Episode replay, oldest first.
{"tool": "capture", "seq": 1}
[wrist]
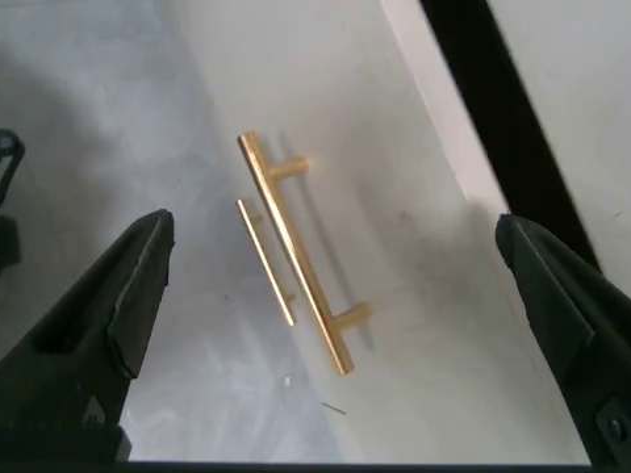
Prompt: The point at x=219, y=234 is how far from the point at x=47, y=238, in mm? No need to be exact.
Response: 236 mm.

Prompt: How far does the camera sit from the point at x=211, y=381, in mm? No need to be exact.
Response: 635 mm.

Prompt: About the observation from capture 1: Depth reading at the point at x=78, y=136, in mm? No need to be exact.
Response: 629 mm.

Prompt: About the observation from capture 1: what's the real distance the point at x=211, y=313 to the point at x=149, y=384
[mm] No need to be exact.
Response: 129 mm.

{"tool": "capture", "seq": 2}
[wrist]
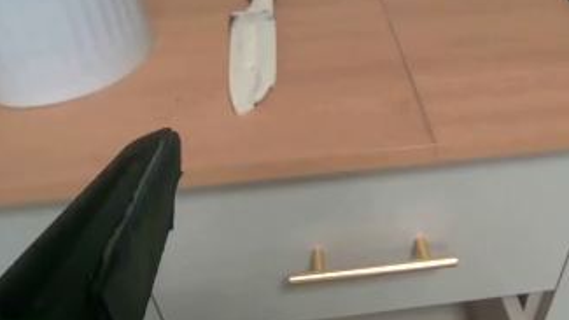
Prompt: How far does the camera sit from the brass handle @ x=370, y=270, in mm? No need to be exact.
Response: 419 mm.

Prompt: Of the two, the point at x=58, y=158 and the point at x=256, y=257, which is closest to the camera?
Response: The point at x=58, y=158.

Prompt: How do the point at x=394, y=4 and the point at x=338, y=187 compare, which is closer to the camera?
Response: The point at x=338, y=187.

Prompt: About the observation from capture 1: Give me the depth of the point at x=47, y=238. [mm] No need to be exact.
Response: 597 mm.

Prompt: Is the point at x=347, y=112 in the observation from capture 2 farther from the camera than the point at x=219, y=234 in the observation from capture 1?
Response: Nope.

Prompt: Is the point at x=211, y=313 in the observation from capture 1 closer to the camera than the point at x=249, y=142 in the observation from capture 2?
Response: Nope.

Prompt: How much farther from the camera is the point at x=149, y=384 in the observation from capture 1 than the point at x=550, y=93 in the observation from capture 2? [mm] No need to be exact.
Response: 234 mm.

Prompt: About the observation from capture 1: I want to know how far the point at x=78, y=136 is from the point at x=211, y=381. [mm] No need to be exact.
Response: 413 mm.

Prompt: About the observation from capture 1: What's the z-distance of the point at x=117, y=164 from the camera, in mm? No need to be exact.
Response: 640 mm.

